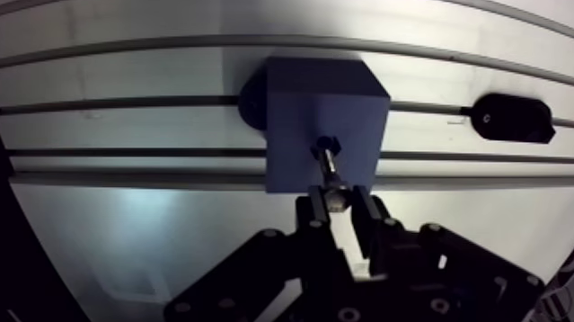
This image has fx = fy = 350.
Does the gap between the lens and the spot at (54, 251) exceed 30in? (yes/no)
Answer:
No
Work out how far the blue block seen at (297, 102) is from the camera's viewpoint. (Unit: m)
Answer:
Around 0.199m
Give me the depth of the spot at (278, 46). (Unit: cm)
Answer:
Around 24.7cm
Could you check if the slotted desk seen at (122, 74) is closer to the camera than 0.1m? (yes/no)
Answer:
No
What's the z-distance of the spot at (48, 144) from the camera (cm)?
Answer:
Around 28.1cm
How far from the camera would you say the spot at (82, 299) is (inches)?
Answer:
Around 16.2in
